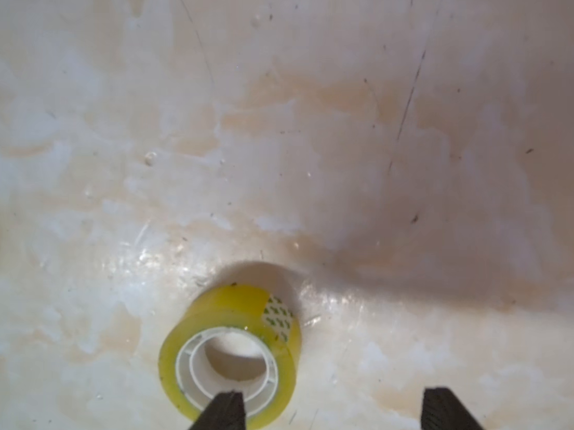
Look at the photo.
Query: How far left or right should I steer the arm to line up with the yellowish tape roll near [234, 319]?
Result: Best guess: 3.2 cm left.
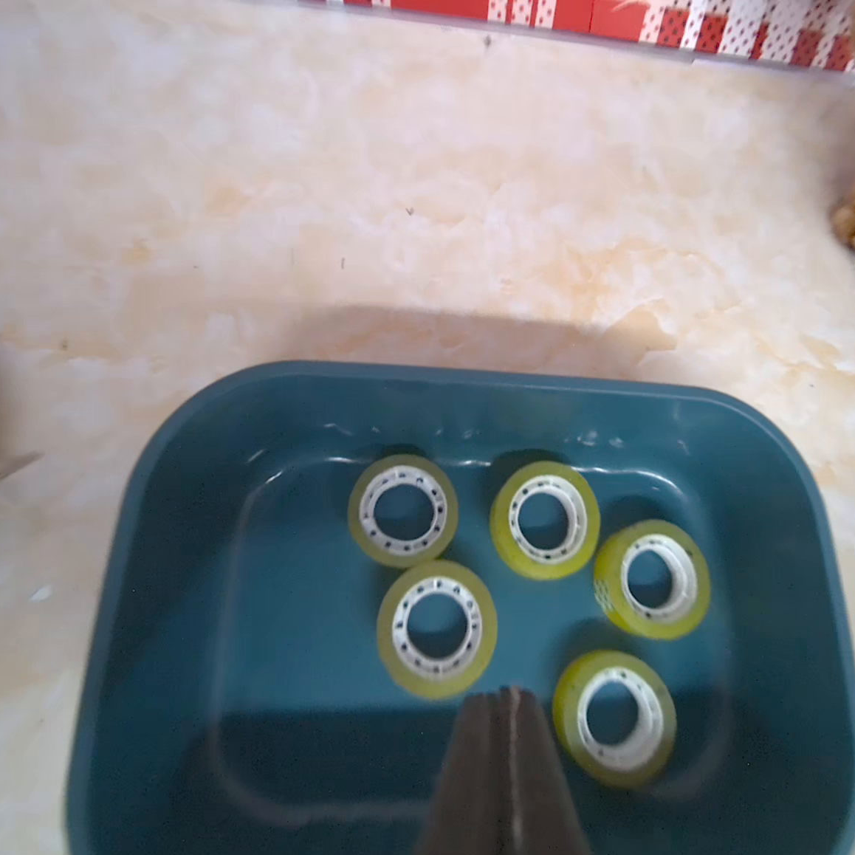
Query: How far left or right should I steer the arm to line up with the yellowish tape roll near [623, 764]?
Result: Best guess: 5.1 cm right.
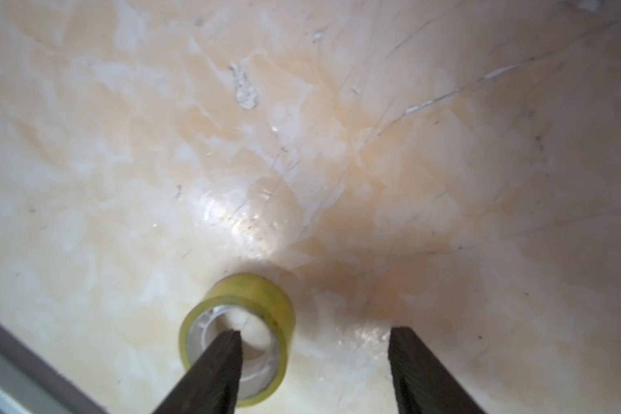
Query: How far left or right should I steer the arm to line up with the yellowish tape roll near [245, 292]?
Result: Best guess: 2.5 cm left.
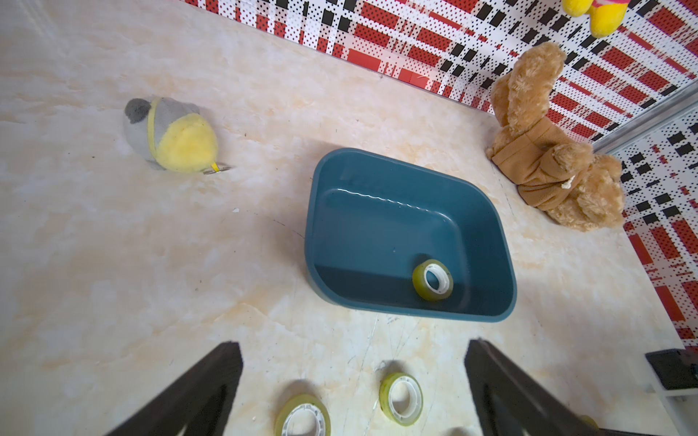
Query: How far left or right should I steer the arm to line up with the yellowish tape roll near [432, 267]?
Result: Best guess: 10.1 cm right.
